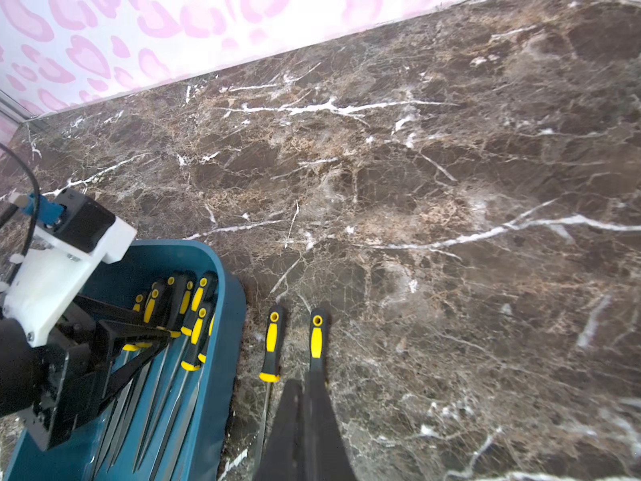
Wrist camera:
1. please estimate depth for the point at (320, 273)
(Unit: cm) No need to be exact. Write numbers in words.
twenty-seven centimetres
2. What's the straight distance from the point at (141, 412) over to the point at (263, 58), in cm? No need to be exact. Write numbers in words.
forty-seven centimetres
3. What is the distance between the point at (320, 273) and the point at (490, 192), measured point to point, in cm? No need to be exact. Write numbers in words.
seventeen centimetres
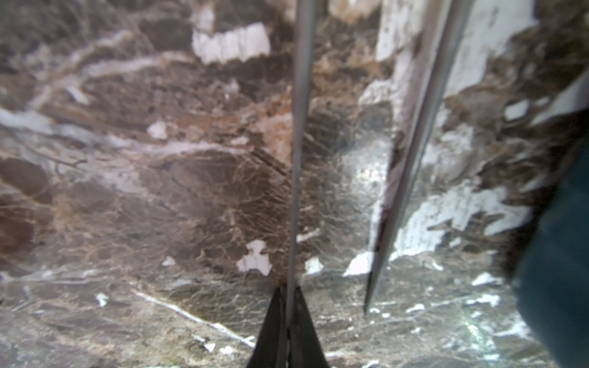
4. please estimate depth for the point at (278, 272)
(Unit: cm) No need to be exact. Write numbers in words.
nine centimetres
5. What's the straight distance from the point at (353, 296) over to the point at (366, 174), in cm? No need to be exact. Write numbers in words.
six centimetres
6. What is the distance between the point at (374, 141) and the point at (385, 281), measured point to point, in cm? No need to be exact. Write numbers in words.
six centimetres
